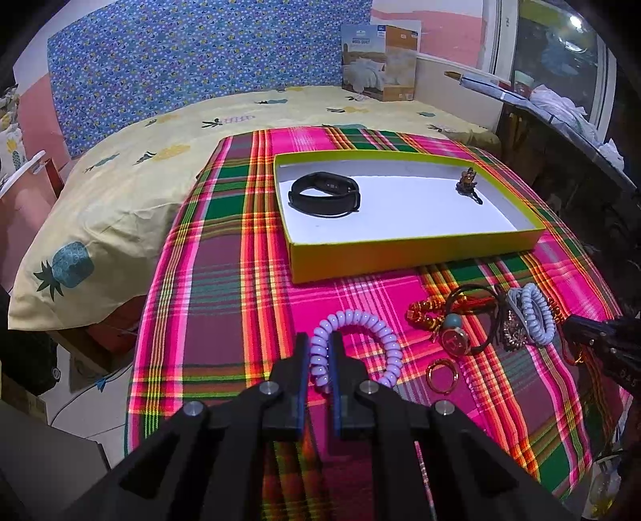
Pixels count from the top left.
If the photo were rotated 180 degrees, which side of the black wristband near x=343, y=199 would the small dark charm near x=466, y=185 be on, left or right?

Left.

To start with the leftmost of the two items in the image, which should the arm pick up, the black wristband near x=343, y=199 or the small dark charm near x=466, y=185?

The black wristband.

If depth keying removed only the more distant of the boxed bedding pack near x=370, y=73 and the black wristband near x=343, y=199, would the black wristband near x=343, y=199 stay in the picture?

Yes.

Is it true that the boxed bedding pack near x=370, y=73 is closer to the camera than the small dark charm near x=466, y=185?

No.

